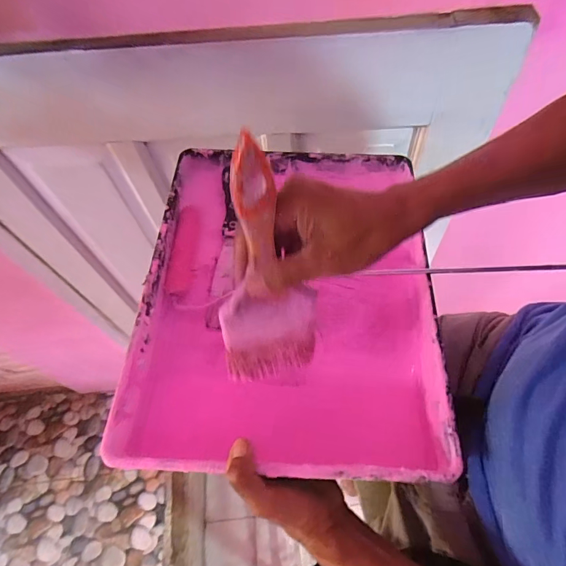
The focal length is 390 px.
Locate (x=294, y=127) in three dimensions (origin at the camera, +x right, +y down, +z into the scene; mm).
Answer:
(16, -220, 560)

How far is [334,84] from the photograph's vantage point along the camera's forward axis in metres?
0.496

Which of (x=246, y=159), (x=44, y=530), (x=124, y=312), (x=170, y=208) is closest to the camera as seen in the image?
(x=246, y=159)

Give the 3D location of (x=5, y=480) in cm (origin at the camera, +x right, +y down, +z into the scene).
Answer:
(-129.3, 92.2, 183.7)

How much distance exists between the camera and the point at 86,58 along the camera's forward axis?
456mm

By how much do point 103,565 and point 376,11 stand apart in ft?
6.843

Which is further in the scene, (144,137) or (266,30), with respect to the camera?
(144,137)

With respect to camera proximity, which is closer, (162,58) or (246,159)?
(246,159)

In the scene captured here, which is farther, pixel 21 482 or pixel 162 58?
pixel 21 482

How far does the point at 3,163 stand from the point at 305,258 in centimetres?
59.4

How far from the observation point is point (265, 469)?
29.9 centimetres

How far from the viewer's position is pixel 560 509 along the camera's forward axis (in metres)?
0.235

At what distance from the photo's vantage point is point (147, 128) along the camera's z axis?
54.6 centimetres

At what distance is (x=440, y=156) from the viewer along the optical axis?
57.7 centimetres

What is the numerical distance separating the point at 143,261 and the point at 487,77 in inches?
27.40

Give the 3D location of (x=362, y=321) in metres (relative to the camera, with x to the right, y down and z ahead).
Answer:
(0.083, 0.041, 0.411)

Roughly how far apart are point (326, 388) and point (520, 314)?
0.217 meters

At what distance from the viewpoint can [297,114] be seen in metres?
0.540

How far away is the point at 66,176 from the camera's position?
0.632 metres

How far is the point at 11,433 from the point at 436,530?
87.80 inches

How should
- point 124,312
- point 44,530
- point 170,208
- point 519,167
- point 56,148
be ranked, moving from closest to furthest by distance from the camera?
point 519,167 → point 170,208 → point 56,148 → point 124,312 → point 44,530

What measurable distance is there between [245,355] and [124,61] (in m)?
0.384

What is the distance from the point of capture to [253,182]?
0.726ft
